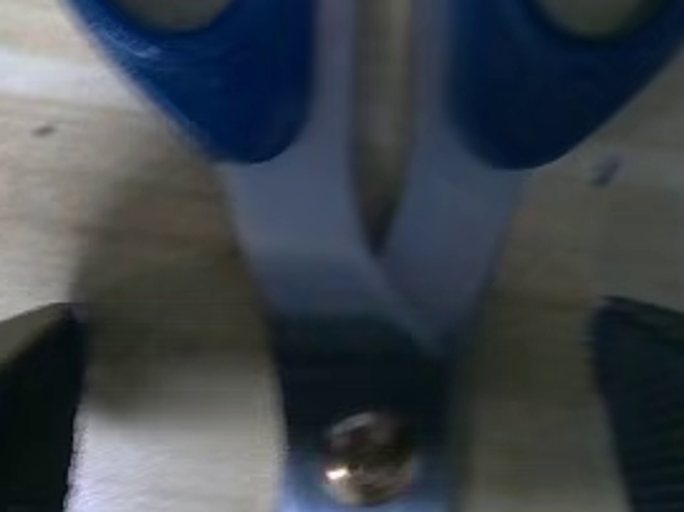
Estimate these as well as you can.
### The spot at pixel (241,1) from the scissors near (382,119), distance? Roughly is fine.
approx 2 cm

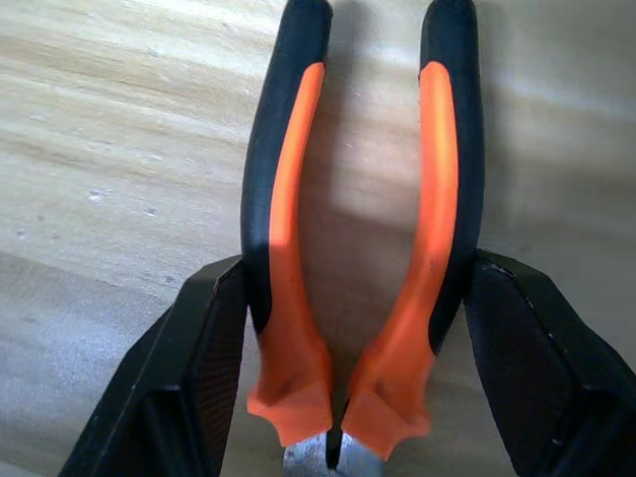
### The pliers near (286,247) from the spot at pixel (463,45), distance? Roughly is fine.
approx 6 cm

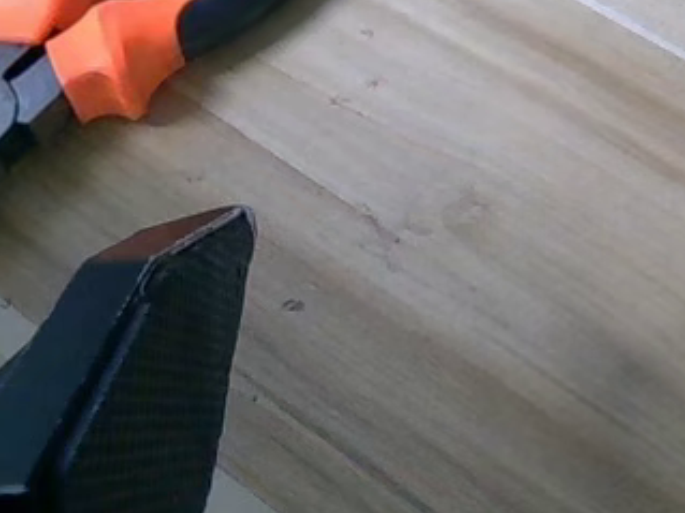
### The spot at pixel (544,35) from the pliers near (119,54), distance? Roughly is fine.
approx 10 cm

